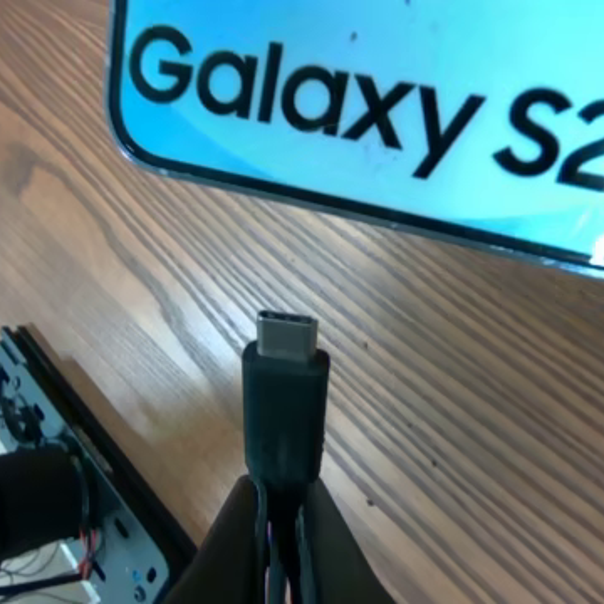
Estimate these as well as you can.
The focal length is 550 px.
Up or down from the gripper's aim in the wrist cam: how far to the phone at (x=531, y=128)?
Up: 6.4 centimeters.
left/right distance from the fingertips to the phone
Right: 2.5 centimeters.
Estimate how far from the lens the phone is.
About 5.5 centimeters.
